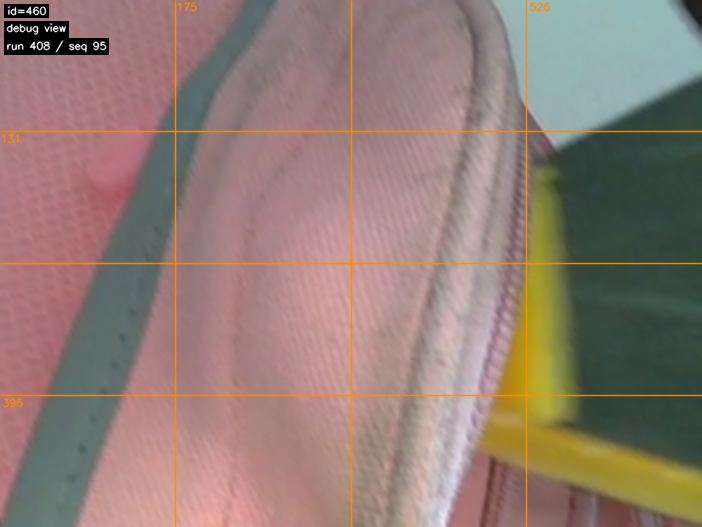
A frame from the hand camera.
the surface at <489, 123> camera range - 11 cm
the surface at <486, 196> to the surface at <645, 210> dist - 2 cm
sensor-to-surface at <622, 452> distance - 11 cm
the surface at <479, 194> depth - 11 cm
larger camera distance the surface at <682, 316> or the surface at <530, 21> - the surface at <530, 21>
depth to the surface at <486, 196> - 11 cm
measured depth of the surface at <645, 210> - 11 cm
